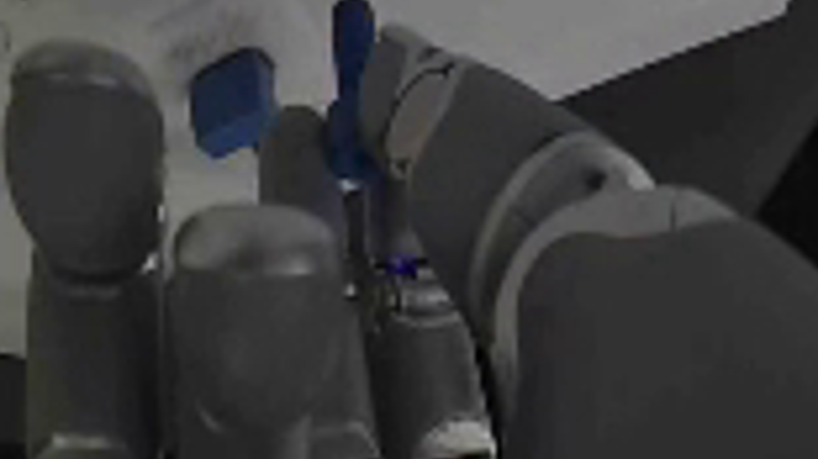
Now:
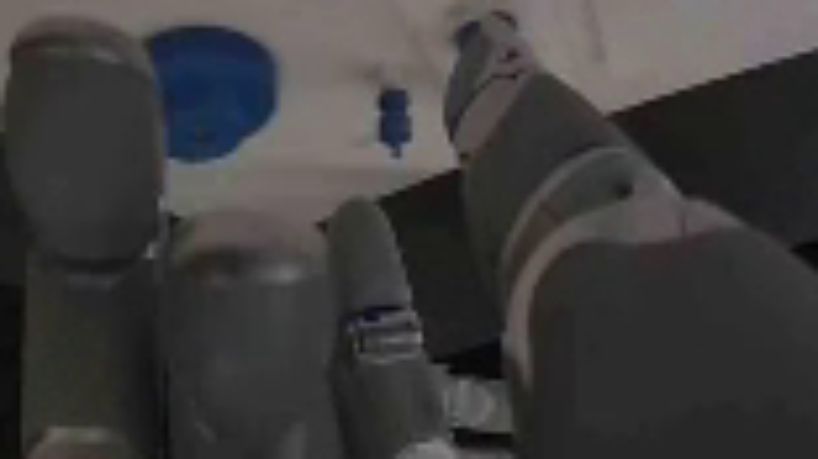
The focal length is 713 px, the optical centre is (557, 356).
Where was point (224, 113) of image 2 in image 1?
out of view
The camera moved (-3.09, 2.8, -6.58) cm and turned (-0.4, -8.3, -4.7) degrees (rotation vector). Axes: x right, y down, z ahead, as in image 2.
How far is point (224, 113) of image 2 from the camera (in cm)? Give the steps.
In image 1: out of view, so can't triangulate
Depth by eye: about 23.3 cm
